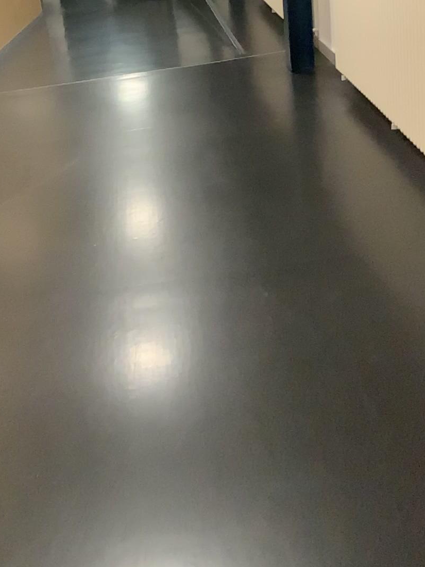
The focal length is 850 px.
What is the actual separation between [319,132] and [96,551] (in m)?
2.78

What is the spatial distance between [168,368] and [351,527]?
81 centimetres

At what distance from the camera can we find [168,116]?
475 cm

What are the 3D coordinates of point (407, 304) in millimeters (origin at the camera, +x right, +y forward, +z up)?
(607, 2714, -62)

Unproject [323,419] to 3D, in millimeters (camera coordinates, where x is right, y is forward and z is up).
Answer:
(285, 2256, -350)

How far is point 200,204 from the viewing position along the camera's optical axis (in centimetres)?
360

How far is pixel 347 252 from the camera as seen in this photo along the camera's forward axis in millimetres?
3069

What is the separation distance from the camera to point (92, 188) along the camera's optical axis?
3.92 m

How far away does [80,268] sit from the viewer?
3187mm

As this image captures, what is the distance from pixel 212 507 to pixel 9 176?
2648 millimetres

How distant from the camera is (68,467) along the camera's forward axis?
218 cm

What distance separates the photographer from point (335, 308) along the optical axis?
8.97 ft

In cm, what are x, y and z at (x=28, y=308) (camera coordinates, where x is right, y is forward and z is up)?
(-64, 295, -9)

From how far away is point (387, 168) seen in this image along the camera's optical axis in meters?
3.74

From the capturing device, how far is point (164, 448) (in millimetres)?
2222
